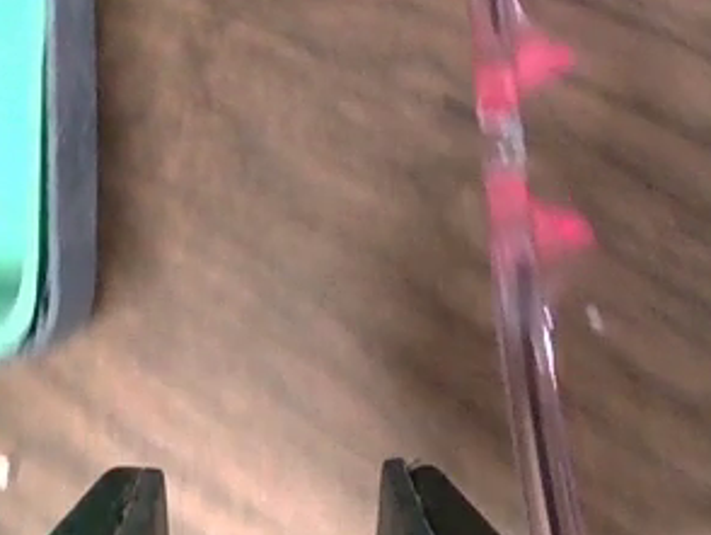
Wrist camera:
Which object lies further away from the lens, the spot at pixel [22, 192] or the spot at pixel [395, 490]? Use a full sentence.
Of the spot at pixel [22, 192] and the spot at pixel [395, 490], the camera is farther from the spot at pixel [22, 192].

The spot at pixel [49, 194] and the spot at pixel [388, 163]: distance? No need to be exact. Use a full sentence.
Going straight from the spot at pixel [49, 194] to the spot at pixel [388, 163] covers 0.05 m.

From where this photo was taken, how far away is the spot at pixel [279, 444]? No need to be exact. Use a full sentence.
The picture puts the spot at pixel [279, 444] at a depth of 0.14 m.

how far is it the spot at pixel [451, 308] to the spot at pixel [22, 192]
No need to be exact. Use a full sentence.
The distance separating the spot at pixel [451, 308] and the spot at pixel [22, 192] is roughly 0.07 m.

